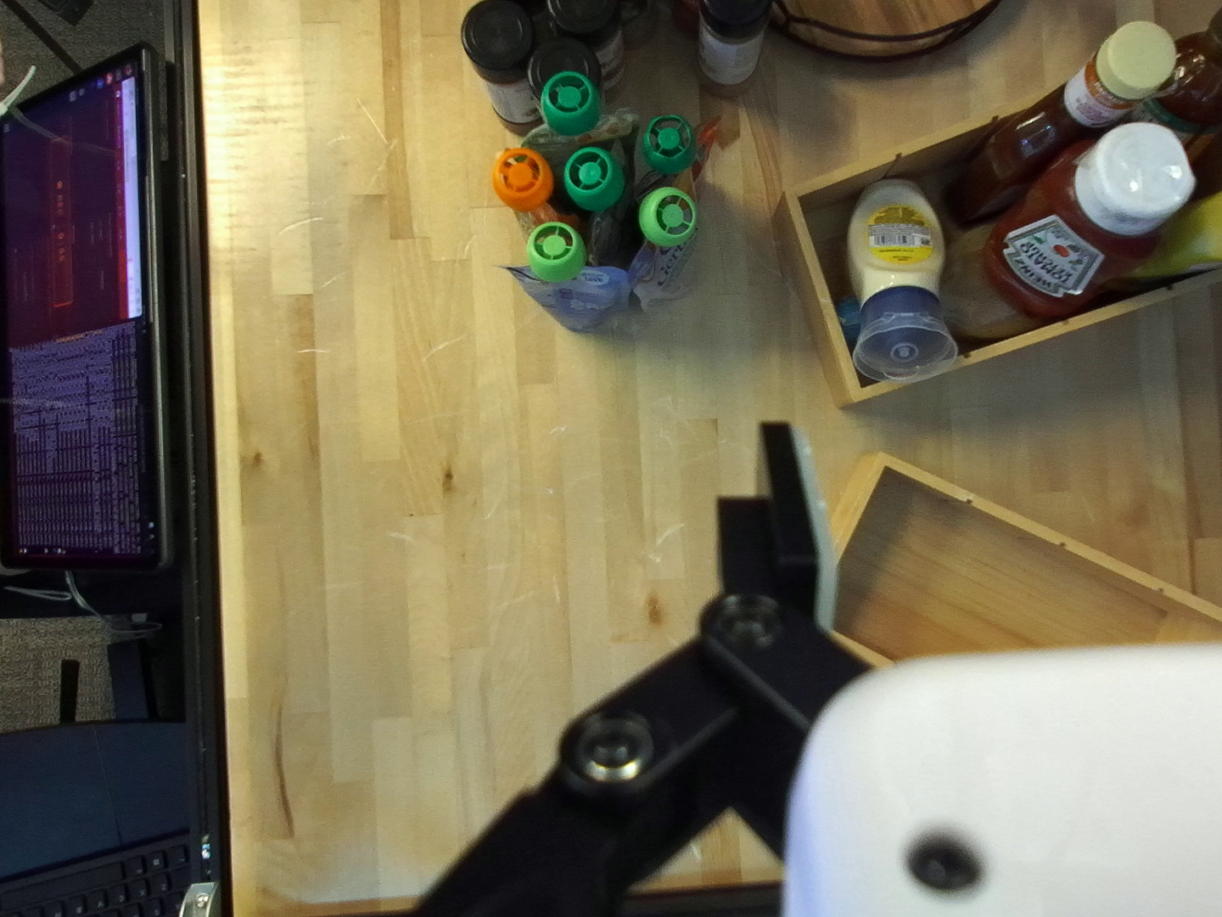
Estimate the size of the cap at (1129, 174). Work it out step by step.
True size ≈ 5.2 cm
Edges: (1099, 138), (1167, 219)
Size in pixels = √((1167 - 1099)² + (219 - 138)²) = 106 px
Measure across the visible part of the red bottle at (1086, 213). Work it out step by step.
True size ≈ 7.1 cm
Edges: (1045, 172), (1137, 264)
Size in pixels = √((1137 - 1045)² + (264 - 172)²) = 130 px
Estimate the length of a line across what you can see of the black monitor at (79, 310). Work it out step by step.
True size ≈ 35.6 cm
Edges: (76, 78), (83, 568)
Size in pixels = √((83 - 76)² + (568 - 78)²) = 490 px
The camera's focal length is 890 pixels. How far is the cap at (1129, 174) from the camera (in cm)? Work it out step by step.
Distance = focal length × true size / size in pixels = 890 × 5.2 / 106 = 43.7 cm
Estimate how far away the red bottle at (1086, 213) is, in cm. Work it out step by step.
Distance = focal length × true size / size in pixels = 890 × 7.1 / 130 = 48.6 cm
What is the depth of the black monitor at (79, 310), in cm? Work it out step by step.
Distance = focal length × true size / size in pixels = 890 × 35.6 / 490 = 64.7 cm
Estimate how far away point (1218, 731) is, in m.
0.07
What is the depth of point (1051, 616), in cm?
63.3
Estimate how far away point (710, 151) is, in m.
0.64
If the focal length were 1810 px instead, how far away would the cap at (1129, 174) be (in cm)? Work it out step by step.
Distance = focal length × true size / size in pixels = 1810 × 5.2 / 106 = 88.8 cm
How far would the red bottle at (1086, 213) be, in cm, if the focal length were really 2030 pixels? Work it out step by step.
Distance = focal length × true size / size in pixels = 2030 × 7.1 / 130 = 110.9 cm
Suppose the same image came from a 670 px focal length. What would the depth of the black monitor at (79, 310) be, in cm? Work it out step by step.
Distance = focal length × true size / size in pixels = 670 × 35.6 / 490 = 48.7 cm
